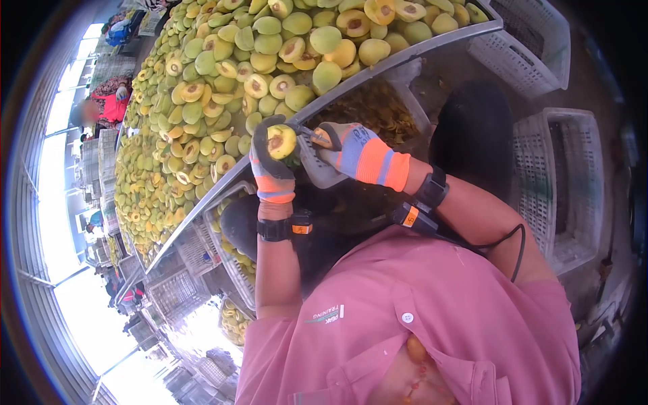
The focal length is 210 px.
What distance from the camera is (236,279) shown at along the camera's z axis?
887 millimetres

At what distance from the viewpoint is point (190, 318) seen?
213.3cm

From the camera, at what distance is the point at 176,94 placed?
0.365m

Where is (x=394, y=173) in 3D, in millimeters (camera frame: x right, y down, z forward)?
(87, -55, 264)

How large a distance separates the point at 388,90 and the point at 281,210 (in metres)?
0.511

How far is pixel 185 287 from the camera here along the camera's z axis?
1.590 meters

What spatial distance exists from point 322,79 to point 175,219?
73.5cm

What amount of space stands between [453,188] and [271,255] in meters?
0.304

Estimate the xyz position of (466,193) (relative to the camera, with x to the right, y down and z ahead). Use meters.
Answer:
(0.191, -0.029, 0.243)

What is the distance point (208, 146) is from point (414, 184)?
549 millimetres

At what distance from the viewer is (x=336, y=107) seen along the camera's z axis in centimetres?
62.8

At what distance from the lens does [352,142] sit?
26.5cm

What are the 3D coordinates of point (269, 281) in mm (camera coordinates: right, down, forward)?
(-104, 118, 341)

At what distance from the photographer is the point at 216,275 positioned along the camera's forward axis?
4.888ft

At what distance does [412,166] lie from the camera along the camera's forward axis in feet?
0.855

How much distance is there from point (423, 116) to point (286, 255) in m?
0.442

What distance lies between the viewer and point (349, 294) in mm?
224

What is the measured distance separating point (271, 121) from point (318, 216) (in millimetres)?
591
